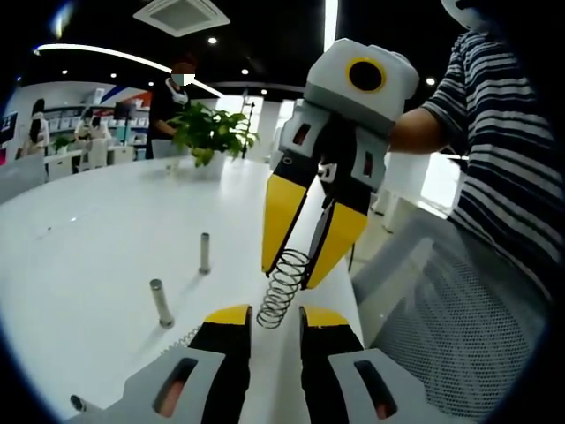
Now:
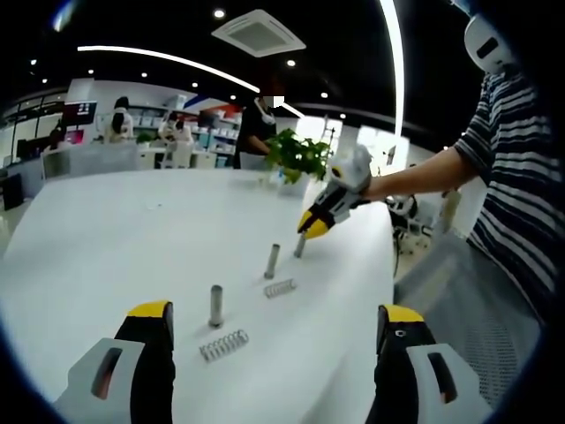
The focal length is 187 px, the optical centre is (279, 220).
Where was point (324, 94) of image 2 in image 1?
[245, 71]
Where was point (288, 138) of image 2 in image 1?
[197, 113]
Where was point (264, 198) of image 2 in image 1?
[171, 189]
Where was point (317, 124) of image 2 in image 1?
[236, 101]
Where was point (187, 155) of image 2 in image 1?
[103, 152]
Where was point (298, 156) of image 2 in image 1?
[211, 133]
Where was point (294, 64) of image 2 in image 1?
[216, 41]
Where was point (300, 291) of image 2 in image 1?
hidden
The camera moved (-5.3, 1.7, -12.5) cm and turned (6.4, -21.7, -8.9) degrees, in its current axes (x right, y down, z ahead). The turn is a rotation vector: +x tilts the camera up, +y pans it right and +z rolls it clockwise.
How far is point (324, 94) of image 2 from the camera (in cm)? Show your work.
In image 1: (245, 71)
Lens distortion: too large to triangulate
Depth by eye ≈ 360.0 cm
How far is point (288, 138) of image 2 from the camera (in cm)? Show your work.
In image 1: (197, 113)
Lens distortion: too large to triangulate
Depth by eye ≈ 85.0 cm
